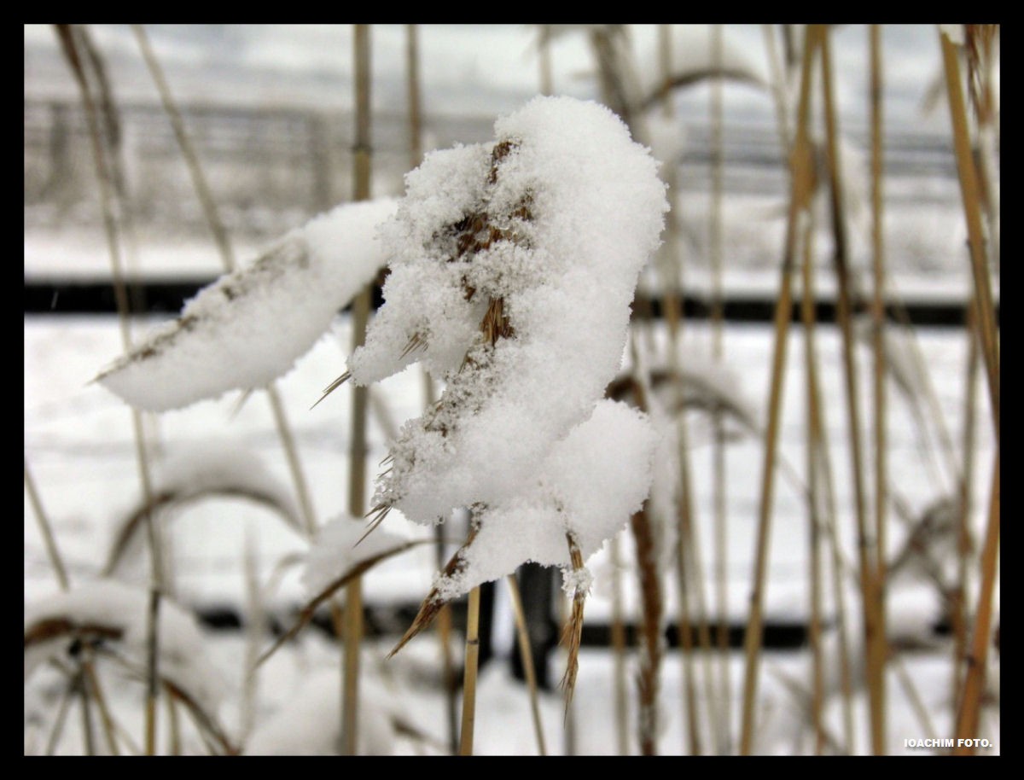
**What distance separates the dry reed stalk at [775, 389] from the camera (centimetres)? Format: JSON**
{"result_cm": 48.4}

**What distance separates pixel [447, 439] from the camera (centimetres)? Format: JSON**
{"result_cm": 31.7}

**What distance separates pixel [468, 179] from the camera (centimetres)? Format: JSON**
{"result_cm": 33.1}

